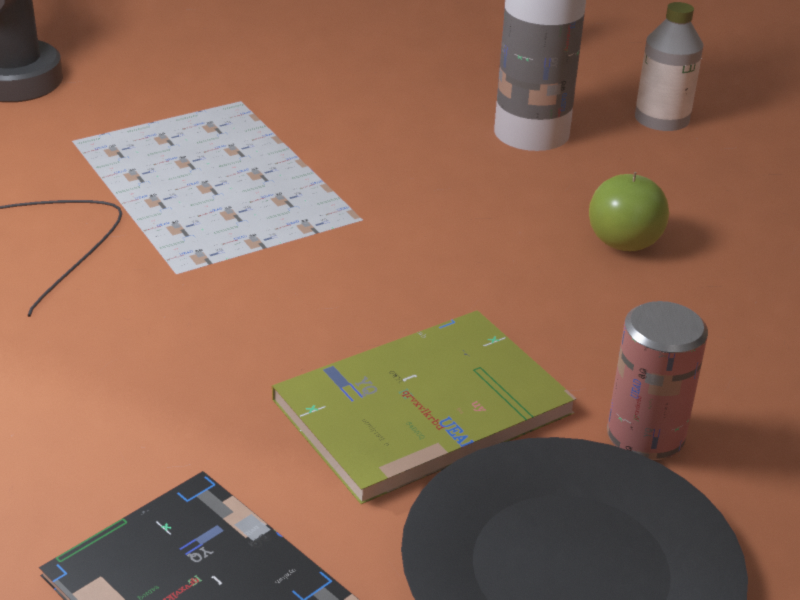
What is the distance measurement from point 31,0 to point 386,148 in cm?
45.1

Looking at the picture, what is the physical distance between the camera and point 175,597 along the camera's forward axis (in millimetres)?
963

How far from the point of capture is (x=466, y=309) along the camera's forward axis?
127.4 cm

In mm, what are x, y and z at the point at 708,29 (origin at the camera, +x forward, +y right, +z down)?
(1811, 419, -367)

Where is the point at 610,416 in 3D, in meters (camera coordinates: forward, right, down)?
(1.119, 0.177, 0.098)

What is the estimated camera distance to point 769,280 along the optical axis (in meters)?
1.33

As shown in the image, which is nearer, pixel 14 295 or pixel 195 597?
pixel 195 597

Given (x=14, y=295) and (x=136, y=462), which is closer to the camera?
(x=136, y=462)

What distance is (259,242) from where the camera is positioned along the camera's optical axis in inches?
53.32

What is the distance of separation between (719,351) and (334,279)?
373 millimetres

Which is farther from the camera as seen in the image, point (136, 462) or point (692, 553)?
point (136, 462)

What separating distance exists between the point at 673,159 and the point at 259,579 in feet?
2.54

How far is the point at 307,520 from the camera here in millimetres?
1042

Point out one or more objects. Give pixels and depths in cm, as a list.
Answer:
- bottle [670, 71]: 153.0 cm

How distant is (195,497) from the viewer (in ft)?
3.43

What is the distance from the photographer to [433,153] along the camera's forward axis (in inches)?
59.56

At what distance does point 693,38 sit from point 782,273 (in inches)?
13.00

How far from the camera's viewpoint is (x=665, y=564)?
1012 millimetres
